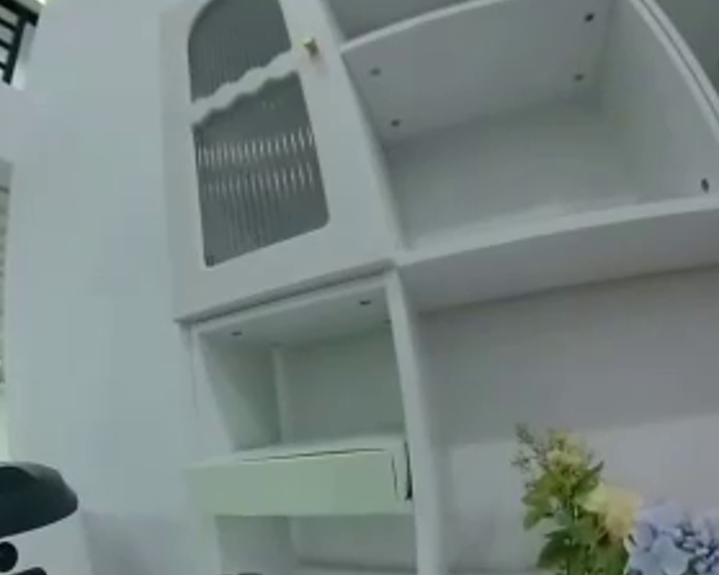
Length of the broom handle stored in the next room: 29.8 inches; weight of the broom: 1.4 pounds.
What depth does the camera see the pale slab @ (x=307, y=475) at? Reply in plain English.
Estimated at 335 mm.

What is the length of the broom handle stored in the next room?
The broom handle is 29.8 inches long.

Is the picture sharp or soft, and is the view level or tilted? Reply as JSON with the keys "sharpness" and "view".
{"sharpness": "soft", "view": "tilted"}

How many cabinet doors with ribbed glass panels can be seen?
There is one cabinet door with ribbed glass panels.

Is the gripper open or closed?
Can't tell from this view

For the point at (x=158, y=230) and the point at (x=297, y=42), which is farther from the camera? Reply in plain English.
It's the point at (x=158, y=230).

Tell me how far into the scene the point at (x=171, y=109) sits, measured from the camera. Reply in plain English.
I'd say 583 mm.

